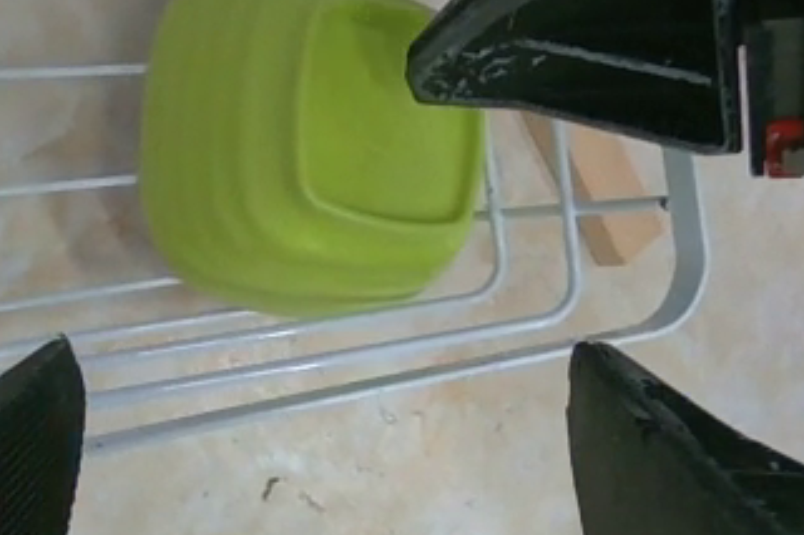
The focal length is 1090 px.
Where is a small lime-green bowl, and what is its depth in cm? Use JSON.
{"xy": [305, 174], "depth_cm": 27.1}
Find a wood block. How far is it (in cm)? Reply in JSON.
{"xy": [601, 167], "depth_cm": 40.1}
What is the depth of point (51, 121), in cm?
31.6
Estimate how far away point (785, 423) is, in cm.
46.0
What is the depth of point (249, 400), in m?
0.342
